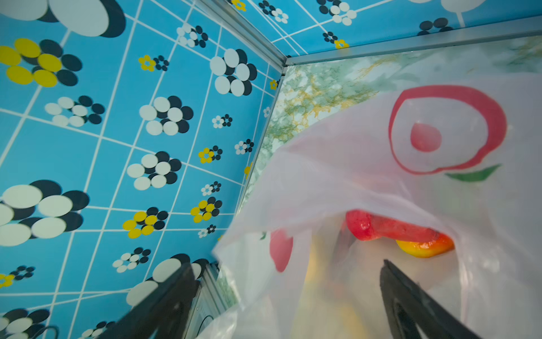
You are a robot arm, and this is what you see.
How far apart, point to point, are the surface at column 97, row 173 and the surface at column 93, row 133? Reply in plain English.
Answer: Around 8.7 cm, point to point.
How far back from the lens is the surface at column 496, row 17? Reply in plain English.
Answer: Approximately 28.1 cm.
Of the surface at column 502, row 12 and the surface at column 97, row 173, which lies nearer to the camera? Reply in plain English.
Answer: The surface at column 502, row 12, it seems.
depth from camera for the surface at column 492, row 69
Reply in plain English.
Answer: Estimated at 26.4 cm.
